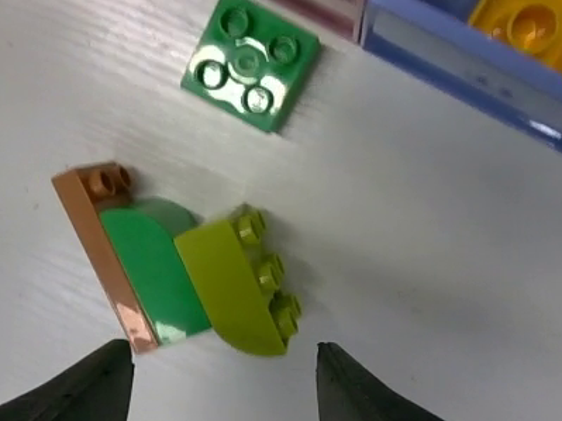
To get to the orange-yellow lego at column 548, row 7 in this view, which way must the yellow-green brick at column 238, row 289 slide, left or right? right
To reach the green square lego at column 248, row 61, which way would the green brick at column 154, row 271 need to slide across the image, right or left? right
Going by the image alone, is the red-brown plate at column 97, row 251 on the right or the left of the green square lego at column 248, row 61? left
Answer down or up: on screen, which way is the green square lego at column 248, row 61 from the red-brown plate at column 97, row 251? up
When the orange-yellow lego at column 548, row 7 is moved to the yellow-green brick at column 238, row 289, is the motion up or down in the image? down
